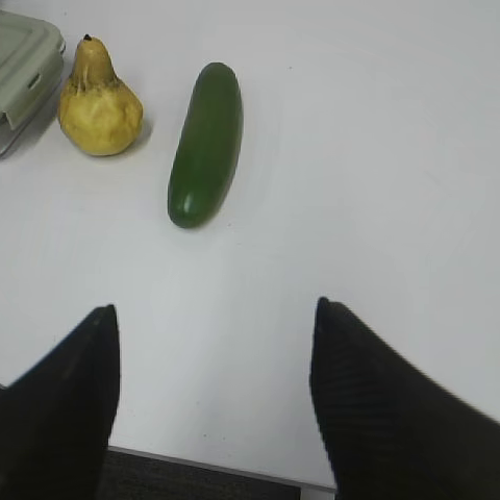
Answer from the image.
Checking: how far is the cucumber @ (208, 150) from my camera right now?
38.9 cm
i wonder if the cucumber @ (208, 150) is wider than 3.6 cm
yes
How far does the cucumber @ (208, 150) sit from the pear @ (99, 108)?
8.9 cm
I'd like to know the width of the pear @ (99, 108).
5.8 cm
From where this photo was taken, how far away is the pear @ (99, 108)?
39.0 cm
